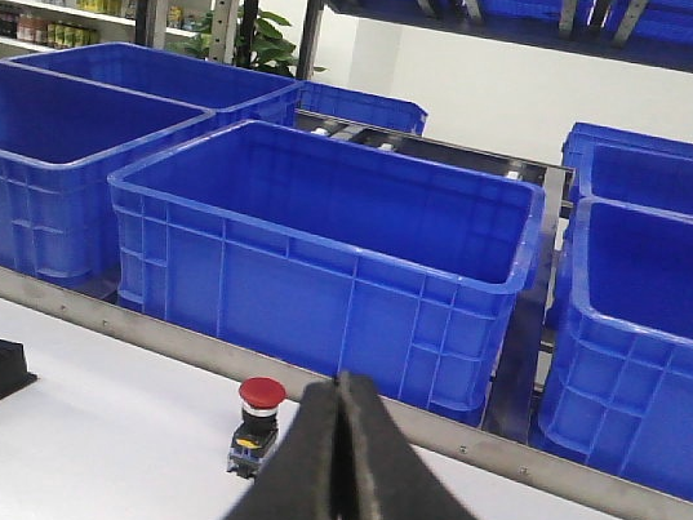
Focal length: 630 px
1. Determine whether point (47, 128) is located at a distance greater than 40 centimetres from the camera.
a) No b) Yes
b
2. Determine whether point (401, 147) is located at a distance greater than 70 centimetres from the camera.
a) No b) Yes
b
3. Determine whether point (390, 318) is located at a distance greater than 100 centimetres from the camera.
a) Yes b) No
b
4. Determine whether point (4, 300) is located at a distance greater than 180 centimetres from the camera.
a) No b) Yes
a
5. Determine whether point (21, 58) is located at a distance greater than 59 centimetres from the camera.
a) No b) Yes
b
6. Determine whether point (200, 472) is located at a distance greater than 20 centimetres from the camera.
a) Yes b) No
a
